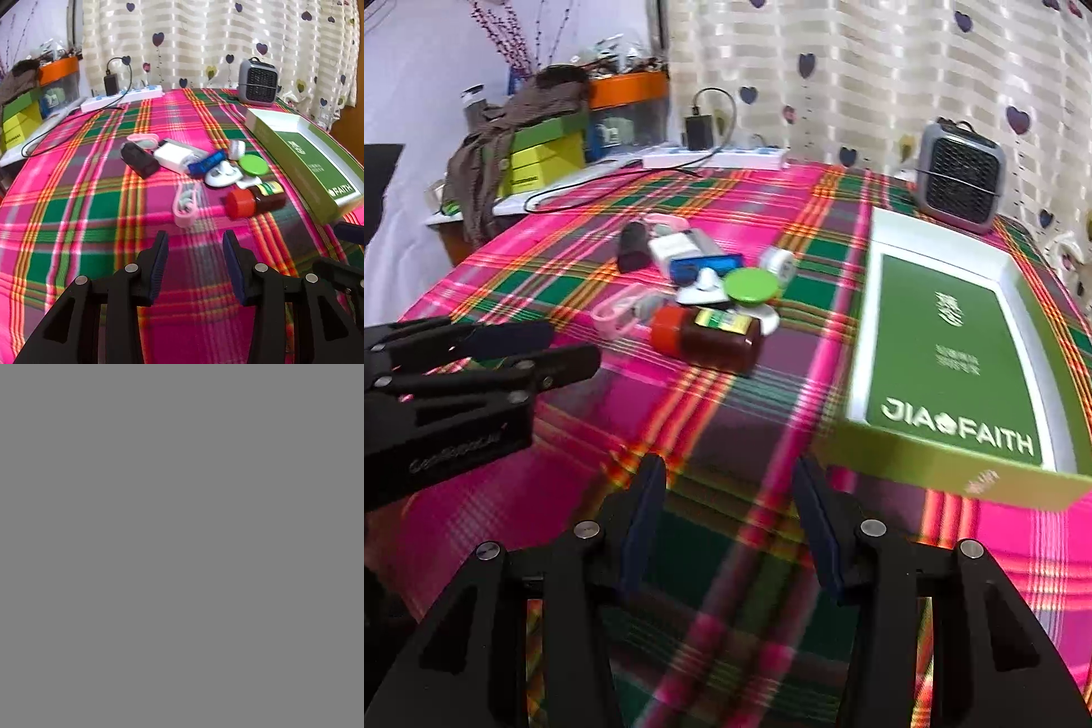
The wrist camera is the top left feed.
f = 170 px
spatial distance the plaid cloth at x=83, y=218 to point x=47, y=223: 5.6 cm.
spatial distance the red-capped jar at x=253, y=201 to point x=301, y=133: 28.6 cm.
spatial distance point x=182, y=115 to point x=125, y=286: 34.5 cm.
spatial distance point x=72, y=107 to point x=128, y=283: 72.4 cm.
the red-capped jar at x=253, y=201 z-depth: 14.2 cm.
